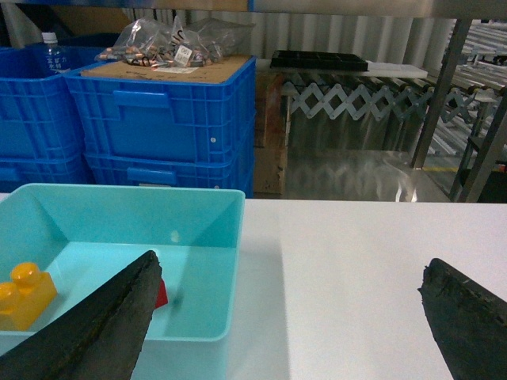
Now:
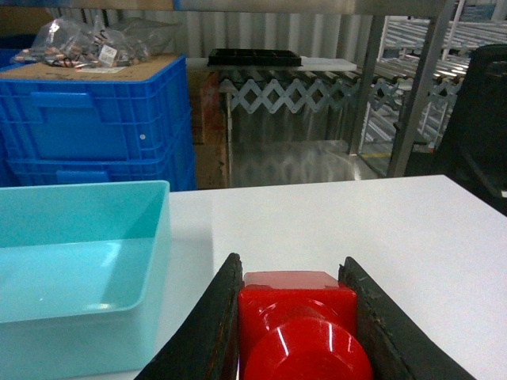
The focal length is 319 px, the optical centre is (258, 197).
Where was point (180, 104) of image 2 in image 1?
[247, 107]
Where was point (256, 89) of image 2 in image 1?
[318, 94]
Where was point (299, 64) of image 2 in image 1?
[365, 69]
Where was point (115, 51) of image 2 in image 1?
[190, 51]
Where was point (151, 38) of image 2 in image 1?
[225, 39]
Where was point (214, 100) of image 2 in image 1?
[276, 104]
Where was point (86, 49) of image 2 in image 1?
[163, 49]
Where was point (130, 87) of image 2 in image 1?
[207, 89]
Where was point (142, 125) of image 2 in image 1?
[214, 128]
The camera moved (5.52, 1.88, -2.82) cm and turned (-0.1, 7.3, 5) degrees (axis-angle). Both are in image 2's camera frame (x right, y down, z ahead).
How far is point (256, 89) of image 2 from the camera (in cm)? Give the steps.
Match in image 1: (318, 94)
Lens distortion: small
With the camera's turn undone = (318, 94) rotated by (0.1, -7.3, -5) degrees = (268, 92)
Shift in x = 268 - 256 = 12 px
Pixels from centre = 268 - 258 = 10 px
Depth = (focal length × move right - pixels from centre × move ahead) / shift = (319 × 5.52 - 10 × (-2.82)) / 12 = (1760.88 - (-28.2)) / 12 = 1789.08 / 12 = 149.1 cm
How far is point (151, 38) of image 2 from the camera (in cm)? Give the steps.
Match in image 1: (225, 39)
Lens distortion: small
With the camera's turn undone = (225, 39) rotated by (0.1, -7.3, -5) degrees = (169, 40)
Shift in x = 169 - 151 = 18 px
Pixels from centre = 169 - 258 = -89 px
Depth = (focal length × move right - pixels from centre × move ahead) / shift = (319 × 5.52 - (-89) × (-2.82)) / 18 = (1760.88 - 250.98) / 18 = 1509.9 / 18 = 83.9 cm
